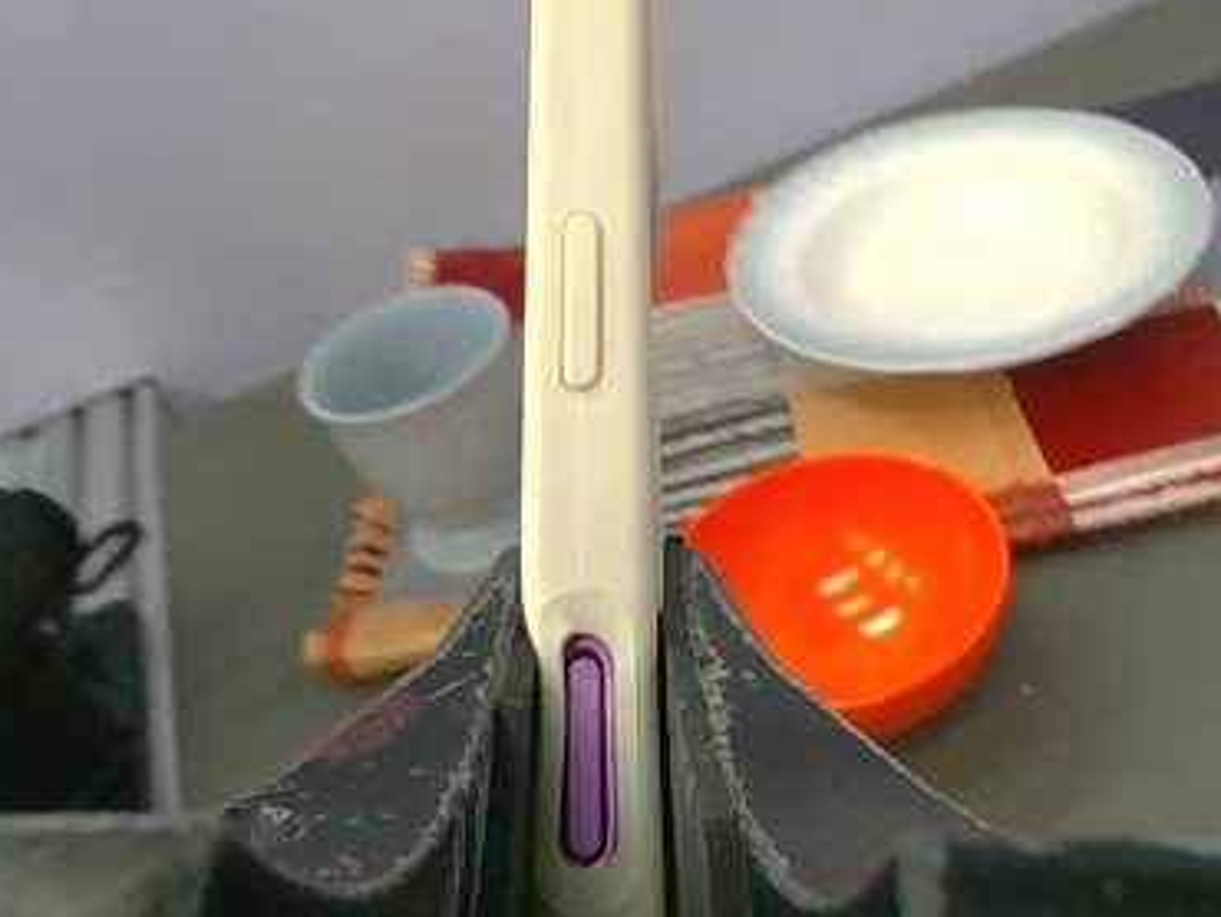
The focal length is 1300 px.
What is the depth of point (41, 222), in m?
0.686
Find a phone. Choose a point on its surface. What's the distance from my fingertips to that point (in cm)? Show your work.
Where the fingertips would meet: at (614, 579), depth ≈ 14.9 cm
Phone: at (592, 440), depth ≈ 11.4 cm
Forward = object depth - fingertip depth = 11.4 - 14.9 = -3.5 cm
Right of the fingertips ≈ -0.1 cm
Down from the fingertips ≈ -1.7 cm
Distance = √(forward² + right² + down²) = √((-3.5)² + (-0.1)² + (-1.7)²) = 3.9 cm
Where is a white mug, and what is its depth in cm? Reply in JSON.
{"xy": [407, 423], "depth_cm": 48.0}
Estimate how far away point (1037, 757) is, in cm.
40.0
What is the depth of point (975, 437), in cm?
51.3
